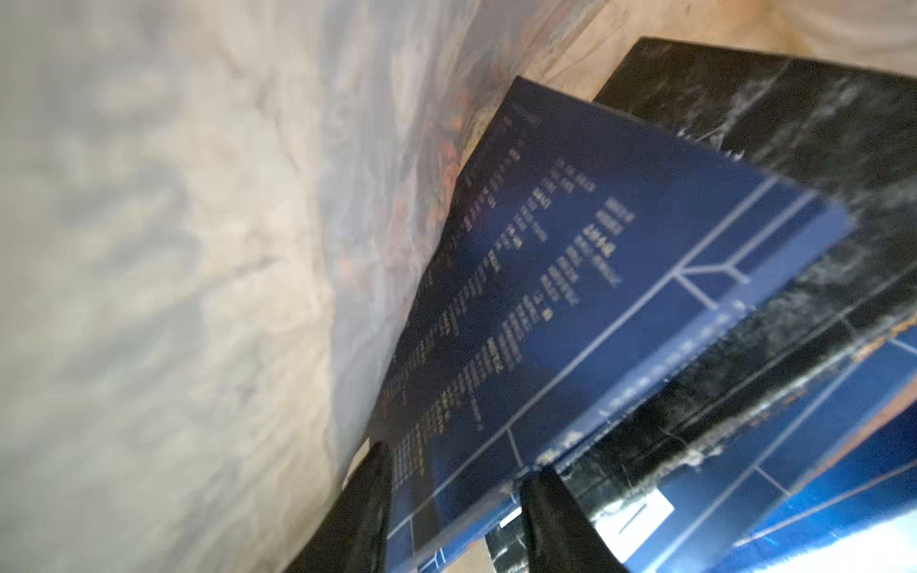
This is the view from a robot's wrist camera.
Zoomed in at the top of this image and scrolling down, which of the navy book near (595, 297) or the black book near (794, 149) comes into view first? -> the black book
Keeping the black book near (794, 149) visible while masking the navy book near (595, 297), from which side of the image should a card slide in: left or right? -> left
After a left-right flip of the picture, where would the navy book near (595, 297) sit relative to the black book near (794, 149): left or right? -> right
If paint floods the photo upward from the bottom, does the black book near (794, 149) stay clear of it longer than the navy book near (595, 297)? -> yes
